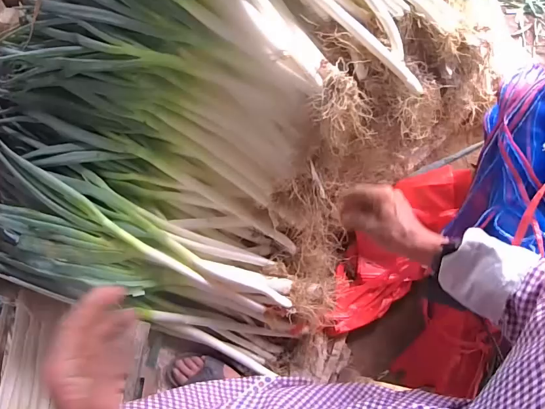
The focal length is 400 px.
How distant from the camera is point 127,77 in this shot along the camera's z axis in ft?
2.528

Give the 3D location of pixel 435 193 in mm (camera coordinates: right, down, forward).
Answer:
(351, -19, 820)

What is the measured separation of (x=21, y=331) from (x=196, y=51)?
65.4 centimetres

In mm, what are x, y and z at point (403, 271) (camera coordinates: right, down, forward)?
(272, 144, 805)

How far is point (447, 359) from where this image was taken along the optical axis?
2.575 feet

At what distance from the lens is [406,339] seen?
807 millimetres

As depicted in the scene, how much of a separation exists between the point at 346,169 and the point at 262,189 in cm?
15.9

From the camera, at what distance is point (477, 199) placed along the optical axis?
67.2 cm

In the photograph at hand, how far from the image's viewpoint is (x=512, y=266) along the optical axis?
14.55 inches

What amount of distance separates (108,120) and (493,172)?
793 millimetres

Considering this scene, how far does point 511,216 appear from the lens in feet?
1.909

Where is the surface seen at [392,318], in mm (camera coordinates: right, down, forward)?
(256, 252, 824)

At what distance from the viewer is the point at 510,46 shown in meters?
0.965

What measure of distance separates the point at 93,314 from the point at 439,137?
2.922 feet

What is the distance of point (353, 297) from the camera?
82.9cm

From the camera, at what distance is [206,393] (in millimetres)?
530
